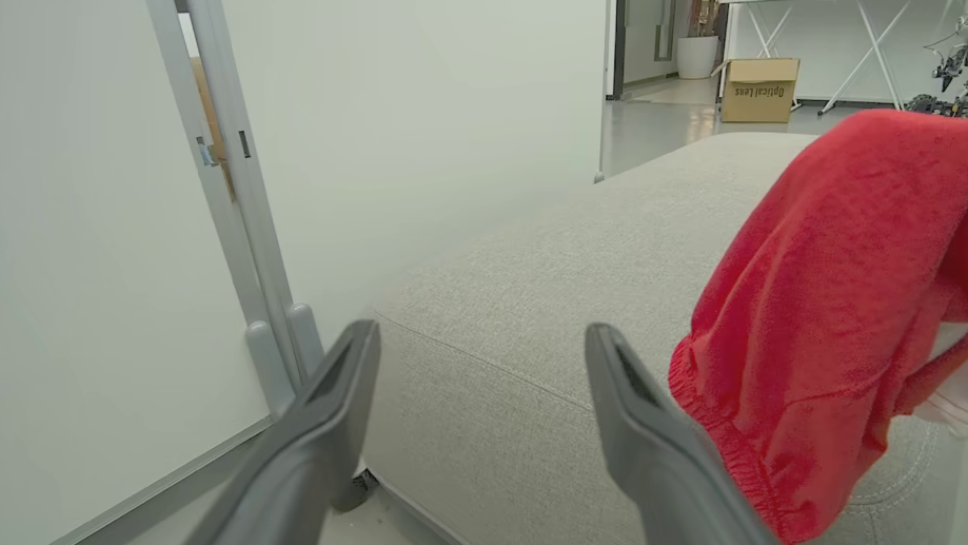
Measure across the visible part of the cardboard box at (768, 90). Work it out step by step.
Actual size: about 39.1 cm
Opposite edges: (724, 90), (794, 90)
Size in pixels = 794 - 724 = 70 px
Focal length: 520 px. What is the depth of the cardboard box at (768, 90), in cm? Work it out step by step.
Depth = focal length * actual size / size in pixels = 520 * 39.1 / 70 = 290.5 cm
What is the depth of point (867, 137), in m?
0.180
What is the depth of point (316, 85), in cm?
73.3
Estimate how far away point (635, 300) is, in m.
0.470
